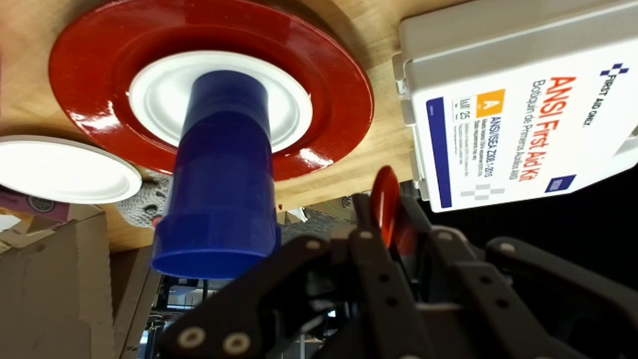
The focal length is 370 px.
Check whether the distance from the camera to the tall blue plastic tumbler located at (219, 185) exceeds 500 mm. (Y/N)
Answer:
N
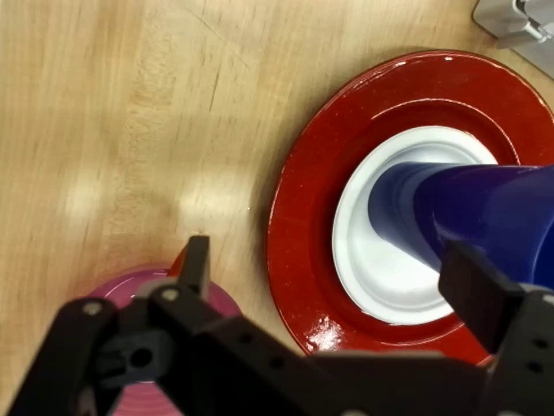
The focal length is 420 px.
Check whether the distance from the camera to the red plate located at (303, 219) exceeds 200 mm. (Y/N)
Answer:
Y
